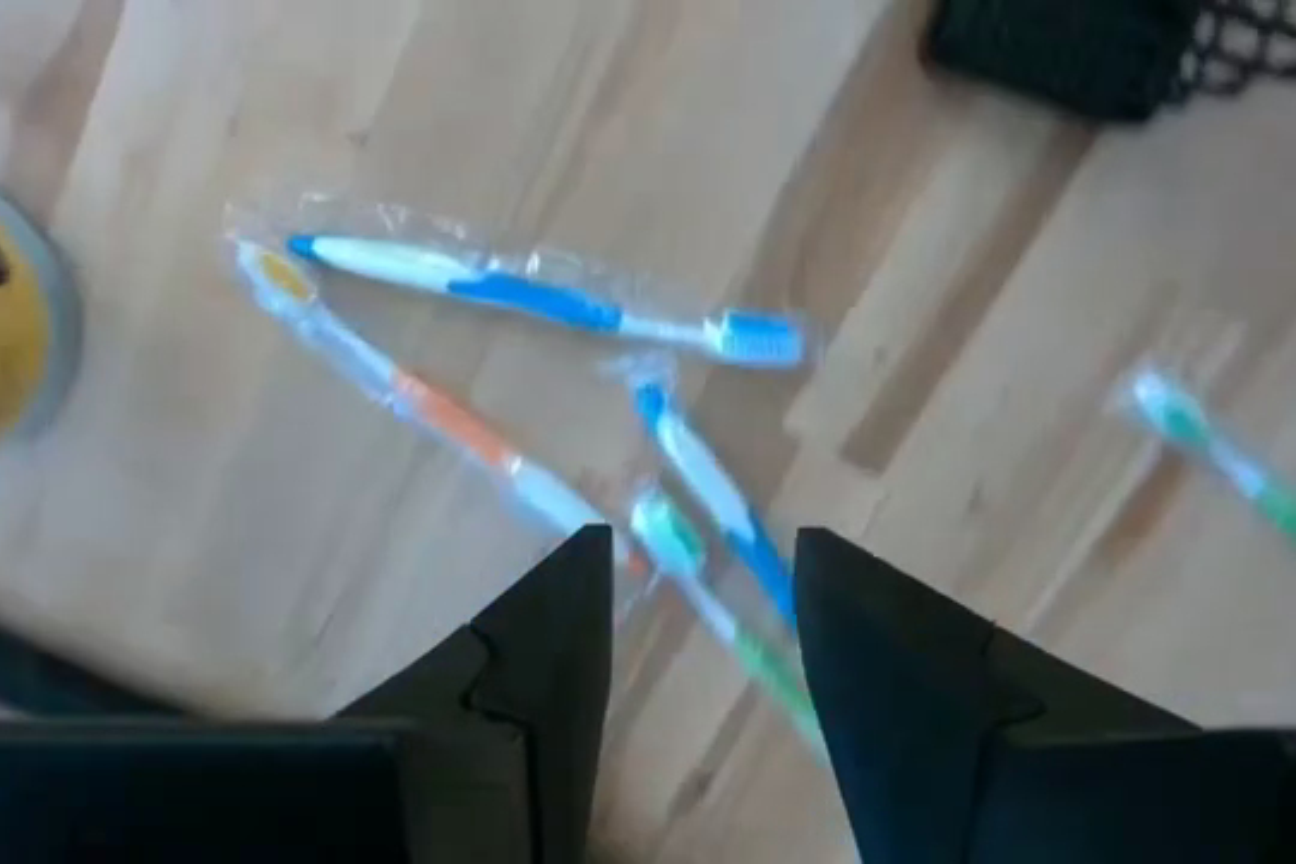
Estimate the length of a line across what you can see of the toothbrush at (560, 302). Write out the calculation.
True size ~ 18.3 cm
Opposite edges: (292, 251), (803, 349)
Apparent size = sqrt((803 - 292)**2 + (349 - 251)**2) = 520 px
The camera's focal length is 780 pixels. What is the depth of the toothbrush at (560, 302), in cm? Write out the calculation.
Distance = focal length * true size / apparent size = 780 * 18.3 / 520 = 27.4 cm
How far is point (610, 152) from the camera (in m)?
0.264
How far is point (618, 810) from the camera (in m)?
0.327
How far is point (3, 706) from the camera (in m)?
0.300
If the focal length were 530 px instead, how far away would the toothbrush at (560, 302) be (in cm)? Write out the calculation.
Distance = focal length * true size / apparent size = 530 * 18.3 / 520 = 18.7 cm
